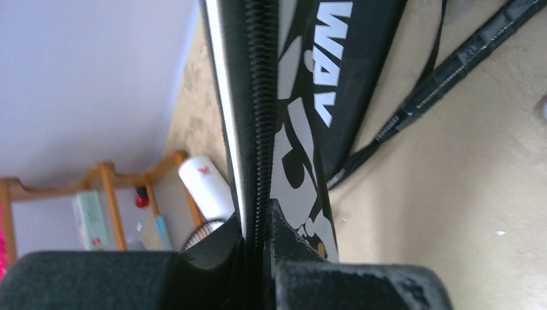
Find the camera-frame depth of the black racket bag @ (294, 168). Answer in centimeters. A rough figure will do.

18 cm

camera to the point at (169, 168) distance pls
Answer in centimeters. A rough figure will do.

63 cm

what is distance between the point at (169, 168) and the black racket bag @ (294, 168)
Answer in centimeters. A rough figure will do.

53 cm

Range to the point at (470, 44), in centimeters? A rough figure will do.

25 cm

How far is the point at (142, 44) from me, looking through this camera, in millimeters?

539 mm

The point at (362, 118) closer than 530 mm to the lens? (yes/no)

yes

